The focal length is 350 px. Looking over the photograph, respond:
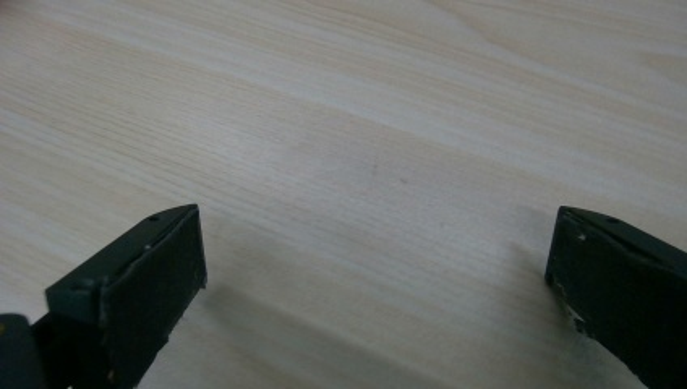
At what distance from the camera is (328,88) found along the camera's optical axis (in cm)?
13.2

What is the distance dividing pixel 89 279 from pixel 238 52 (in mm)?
112

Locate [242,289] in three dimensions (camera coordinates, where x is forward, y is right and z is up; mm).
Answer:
(102, -29, -28)

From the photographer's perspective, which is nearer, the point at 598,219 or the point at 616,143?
the point at 598,219

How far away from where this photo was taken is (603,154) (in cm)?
11.7

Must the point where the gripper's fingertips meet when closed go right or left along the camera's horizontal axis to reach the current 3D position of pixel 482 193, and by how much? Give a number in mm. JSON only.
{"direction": "right", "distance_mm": 36}

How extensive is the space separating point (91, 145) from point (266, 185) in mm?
67

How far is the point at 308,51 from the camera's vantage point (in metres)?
0.141

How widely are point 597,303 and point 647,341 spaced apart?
11 millimetres

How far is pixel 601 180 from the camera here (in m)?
0.113

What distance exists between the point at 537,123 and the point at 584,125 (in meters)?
0.016

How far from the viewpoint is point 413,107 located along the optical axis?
0.128 metres

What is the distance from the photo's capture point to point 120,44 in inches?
5.73

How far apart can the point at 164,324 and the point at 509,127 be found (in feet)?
0.389

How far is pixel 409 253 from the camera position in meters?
0.105

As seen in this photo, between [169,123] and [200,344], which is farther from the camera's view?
[169,123]

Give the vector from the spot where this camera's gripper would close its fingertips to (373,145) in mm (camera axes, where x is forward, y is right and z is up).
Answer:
(9, 2, 23)

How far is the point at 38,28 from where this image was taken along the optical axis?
0.151 metres

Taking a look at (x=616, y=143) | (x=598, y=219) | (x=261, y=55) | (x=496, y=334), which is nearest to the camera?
(x=598, y=219)

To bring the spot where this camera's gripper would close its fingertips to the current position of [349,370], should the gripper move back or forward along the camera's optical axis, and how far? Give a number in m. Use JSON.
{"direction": "back", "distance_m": 0.020}

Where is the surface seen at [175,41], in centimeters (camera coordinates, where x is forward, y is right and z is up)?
(14.5, -6.9, 6.3)

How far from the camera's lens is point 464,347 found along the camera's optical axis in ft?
0.308

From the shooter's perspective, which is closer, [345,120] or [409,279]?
[409,279]

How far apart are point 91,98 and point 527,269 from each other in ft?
0.538

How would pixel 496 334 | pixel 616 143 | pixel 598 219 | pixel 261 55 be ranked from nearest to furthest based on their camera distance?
pixel 598 219
pixel 496 334
pixel 616 143
pixel 261 55

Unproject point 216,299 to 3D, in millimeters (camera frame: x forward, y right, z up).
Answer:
(101, -36, -30)

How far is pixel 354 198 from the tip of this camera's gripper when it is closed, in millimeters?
7
